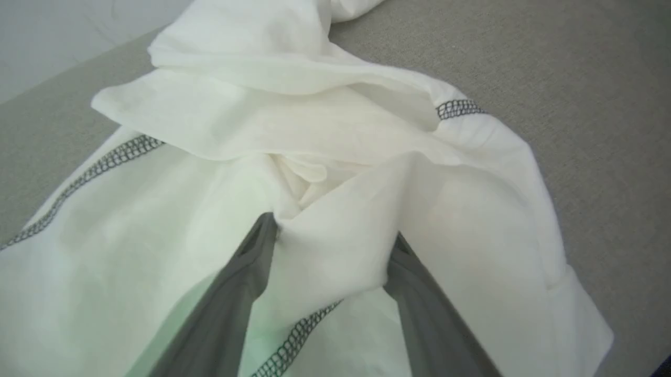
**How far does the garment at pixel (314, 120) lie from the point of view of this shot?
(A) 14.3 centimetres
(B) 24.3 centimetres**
A

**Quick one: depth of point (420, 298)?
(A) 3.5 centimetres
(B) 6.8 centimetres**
B

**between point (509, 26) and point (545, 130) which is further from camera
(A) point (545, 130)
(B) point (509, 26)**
B

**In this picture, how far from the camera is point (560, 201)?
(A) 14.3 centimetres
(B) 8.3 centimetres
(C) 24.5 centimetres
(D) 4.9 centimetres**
A

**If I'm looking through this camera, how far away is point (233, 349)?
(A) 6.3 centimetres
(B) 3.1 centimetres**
A

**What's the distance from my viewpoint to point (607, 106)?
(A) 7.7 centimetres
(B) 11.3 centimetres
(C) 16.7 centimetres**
C

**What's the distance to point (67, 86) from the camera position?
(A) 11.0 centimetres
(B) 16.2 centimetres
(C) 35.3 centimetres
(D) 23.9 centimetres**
D

